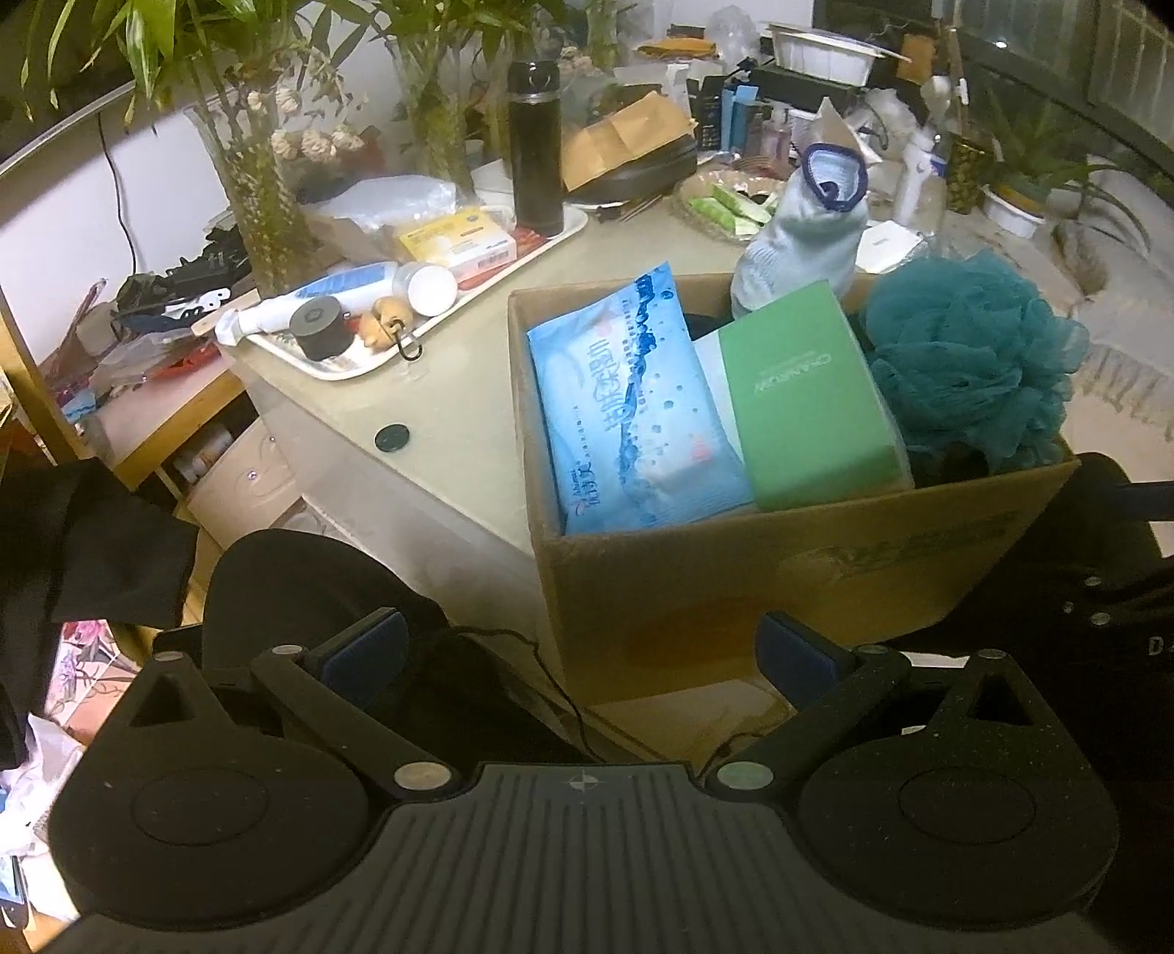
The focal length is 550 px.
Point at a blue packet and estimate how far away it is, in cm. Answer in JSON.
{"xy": [642, 452], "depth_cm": 20.5}
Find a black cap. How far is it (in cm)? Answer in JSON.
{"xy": [532, 78], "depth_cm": 49.0}
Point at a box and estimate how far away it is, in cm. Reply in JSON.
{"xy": [650, 610], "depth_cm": 20.0}
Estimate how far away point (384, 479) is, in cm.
45.8
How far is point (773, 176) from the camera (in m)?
0.75
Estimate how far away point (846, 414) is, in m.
0.17
